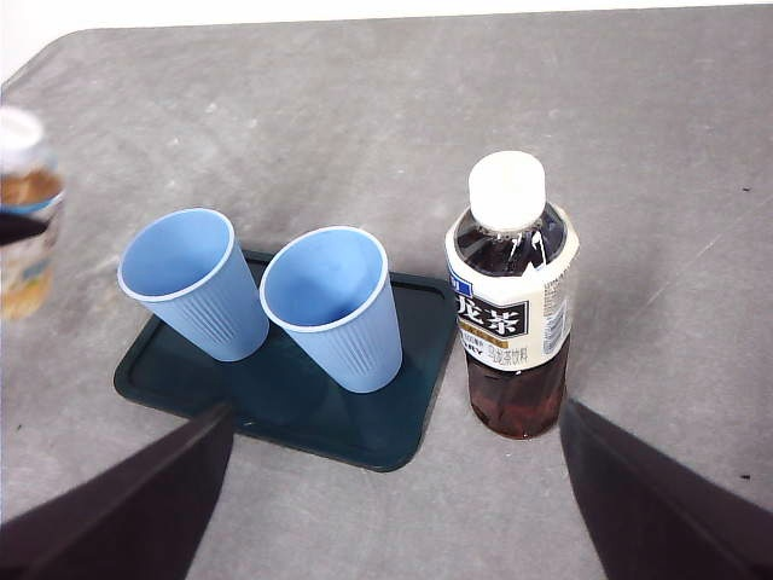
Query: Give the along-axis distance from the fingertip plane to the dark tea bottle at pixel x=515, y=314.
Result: 12.0 centimetres
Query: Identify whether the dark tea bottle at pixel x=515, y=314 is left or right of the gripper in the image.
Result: right
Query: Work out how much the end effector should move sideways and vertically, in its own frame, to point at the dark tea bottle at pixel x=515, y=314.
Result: right by 5.3 centimetres / down by 2.8 centimetres
